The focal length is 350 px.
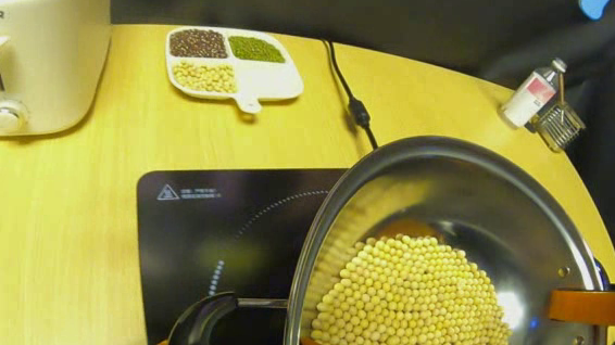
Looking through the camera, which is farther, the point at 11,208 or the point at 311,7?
the point at 311,7

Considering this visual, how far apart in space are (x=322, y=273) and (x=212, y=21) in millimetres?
430

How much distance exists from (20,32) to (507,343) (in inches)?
16.57

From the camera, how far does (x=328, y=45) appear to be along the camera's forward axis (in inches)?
20.43

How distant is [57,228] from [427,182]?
10.13 inches

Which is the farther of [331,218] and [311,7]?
[311,7]

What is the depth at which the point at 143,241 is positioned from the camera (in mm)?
181

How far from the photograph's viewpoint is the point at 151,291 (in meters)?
0.166

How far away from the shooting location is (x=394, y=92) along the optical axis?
49.8cm

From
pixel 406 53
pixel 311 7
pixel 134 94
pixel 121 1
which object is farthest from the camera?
pixel 406 53

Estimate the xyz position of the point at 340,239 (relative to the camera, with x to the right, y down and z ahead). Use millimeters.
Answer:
(19, 41, 189)

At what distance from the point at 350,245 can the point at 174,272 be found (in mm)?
103

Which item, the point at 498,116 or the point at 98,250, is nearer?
the point at 98,250

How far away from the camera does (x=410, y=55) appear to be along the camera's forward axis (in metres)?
0.606

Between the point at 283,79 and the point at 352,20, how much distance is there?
0.712 ft

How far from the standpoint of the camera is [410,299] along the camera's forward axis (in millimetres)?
197

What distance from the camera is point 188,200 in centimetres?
20.7

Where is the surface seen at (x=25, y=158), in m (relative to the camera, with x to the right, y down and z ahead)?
(-0.228, -0.018, 0.216)

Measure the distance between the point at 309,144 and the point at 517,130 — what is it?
53.5 centimetres

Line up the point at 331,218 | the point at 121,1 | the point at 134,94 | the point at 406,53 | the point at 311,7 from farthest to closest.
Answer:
the point at 406,53 > the point at 311,7 > the point at 121,1 > the point at 134,94 > the point at 331,218

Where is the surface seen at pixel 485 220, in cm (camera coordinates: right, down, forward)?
(13.5, 3.7, 23.4)

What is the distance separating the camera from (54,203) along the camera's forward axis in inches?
8.16

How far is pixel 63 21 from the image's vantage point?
170 mm
